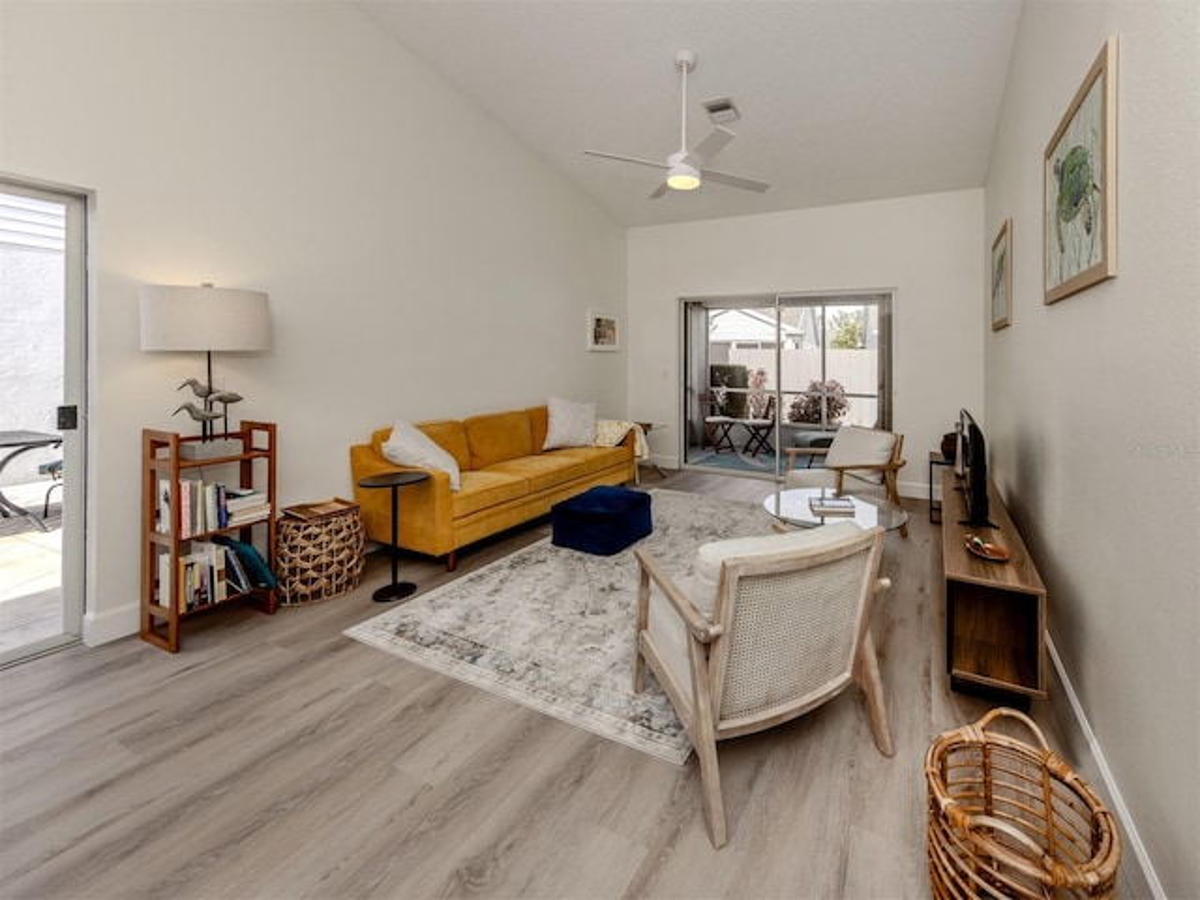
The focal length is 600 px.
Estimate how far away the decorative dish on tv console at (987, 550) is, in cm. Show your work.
Opposite edges: (965, 541), (1008, 559)
Actual size ~ 19.7 cm
Size in the image = sqrt((1008 - 965)**2 + (559 - 541)**2) = 47 px
Depth = focal length * actual size / size in the image = 600 * 19.7 / 47 = 251.5 cm
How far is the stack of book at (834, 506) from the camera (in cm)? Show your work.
Opposite edges: (809, 505), (855, 507)
Actual size ~ 29.7 cm
Size in the image = sqrt((855 - 809)**2 + (507 - 505)**2) = 46 px
Depth = focal length * actual size / size in the image = 600 * 29.7 / 46 = 387.4 cm
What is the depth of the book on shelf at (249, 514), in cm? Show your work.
Opposite edges: (228, 518), (270, 511)
Actual size ~ 22.8 cm
Size in the image = sqrt((270 - 228)**2 + (518 - 511)**2) = 43 px
Depth = focal length * actual size / size in the image = 600 * 22.8 / 43 = 318.1 cm
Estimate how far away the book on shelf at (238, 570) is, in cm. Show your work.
Opposite edges: (224, 545), (246, 595)
Actual size ~ 28.7 cm
Size in the image = sqrt((246 - 224)**2 + (595 - 545)**2) = 55 px
Depth = focal length * actual size / size in the image = 600 * 28.7 / 55 = 313.1 cm
